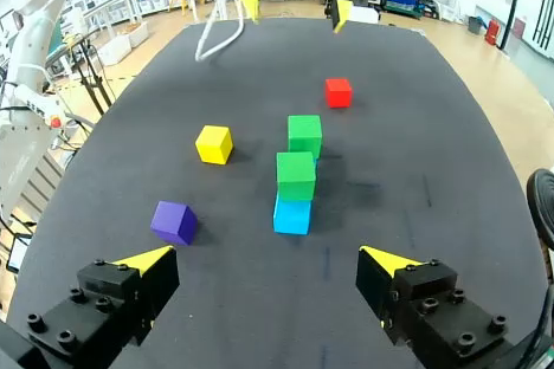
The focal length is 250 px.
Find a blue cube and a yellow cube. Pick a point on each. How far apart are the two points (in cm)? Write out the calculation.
Blue cube: at (290, 213), depth ≈ 20.8 cm
Yellow cube: at (214, 141), depth ≈ 26.3 cm
Difference across the image ≈ 10.2 cm
Depth difference = 26.3 − 20.8 = 5.5 cm
Straight-line distance = √(difference across the image² + depth difference²) = √(10.2² + 5.5²) = 11.6 cm
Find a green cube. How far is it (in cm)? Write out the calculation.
Location: (296, 168)
Edge pixels: (296, 153), (296, 200)
Size in pixels = 200 − 153 = 47 px
True size ≈ 3.9 cm
Distance from the camera = focal length × true size ÷ size in pixels = 250 × 3.9 ÷ 47 = 20.7 cm
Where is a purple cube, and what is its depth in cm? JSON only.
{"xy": [175, 221], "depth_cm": 20.2}
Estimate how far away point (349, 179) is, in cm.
25.9
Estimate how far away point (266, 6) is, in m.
3.142
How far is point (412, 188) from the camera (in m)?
0.244
